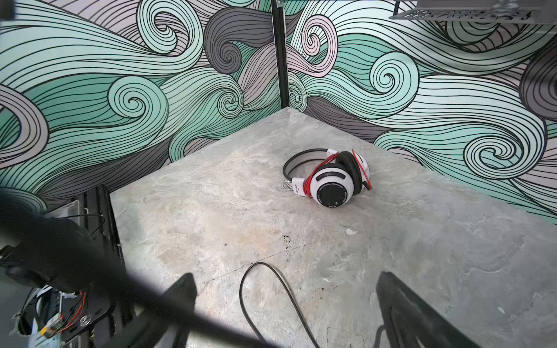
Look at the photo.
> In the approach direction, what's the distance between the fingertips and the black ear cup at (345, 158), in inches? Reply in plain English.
14.2 inches more.
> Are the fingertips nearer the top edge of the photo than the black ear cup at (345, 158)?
No.
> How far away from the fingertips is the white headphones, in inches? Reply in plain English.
About 13.5 inches from the white headphones.
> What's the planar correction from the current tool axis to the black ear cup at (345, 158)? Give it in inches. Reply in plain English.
The gripper should go 5.6 inches to the right and 3.8 inches down.
